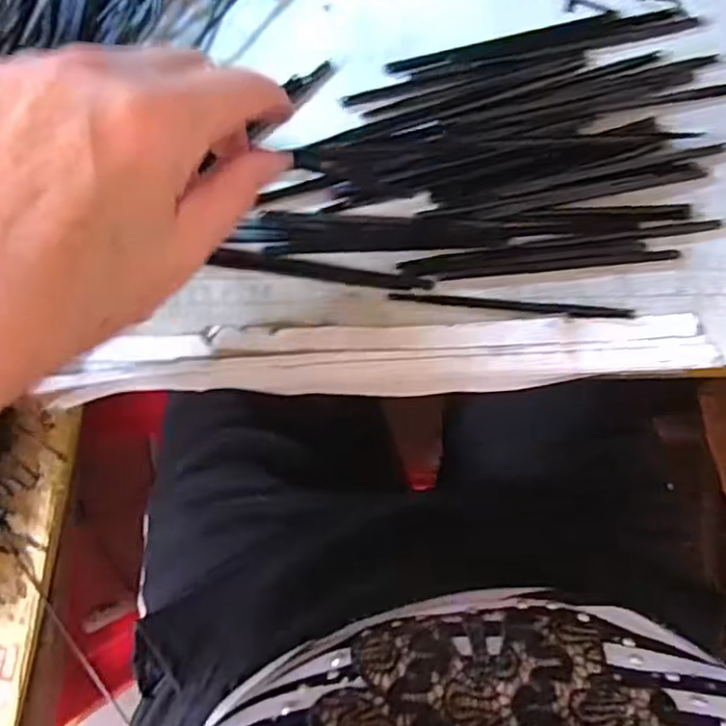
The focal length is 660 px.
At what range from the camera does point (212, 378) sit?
10.35 inches

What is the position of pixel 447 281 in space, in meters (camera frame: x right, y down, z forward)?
(0.034, -0.033, 0.270)

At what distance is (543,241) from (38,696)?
449 millimetres

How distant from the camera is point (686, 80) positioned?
282 millimetres

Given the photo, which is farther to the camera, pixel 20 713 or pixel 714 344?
pixel 20 713

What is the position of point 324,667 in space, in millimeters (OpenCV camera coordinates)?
(-14, 112, 243)

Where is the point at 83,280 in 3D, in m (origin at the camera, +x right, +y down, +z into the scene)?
(-0.071, -0.021, 0.168)

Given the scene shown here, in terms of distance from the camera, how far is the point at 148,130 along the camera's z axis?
0.167m

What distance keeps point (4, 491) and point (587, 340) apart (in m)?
0.408

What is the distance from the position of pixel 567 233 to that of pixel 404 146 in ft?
0.249

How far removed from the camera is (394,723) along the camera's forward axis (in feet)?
0.705

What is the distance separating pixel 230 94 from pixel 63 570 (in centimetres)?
41.2

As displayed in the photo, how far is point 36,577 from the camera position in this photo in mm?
464

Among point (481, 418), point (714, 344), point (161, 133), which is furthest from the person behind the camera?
point (481, 418)

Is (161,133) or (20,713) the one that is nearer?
(161,133)

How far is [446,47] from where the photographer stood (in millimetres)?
284

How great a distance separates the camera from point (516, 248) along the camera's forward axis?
10.66 inches

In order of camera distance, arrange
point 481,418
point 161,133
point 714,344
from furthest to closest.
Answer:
point 481,418
point 714,344
point 161,133

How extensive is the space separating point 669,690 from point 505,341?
13.5 centimetres

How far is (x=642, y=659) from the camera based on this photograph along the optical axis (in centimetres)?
23.8

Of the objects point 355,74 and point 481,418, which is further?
point 481,418

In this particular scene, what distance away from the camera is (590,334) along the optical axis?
26.7 cm

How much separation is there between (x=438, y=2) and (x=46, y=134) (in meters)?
0.193
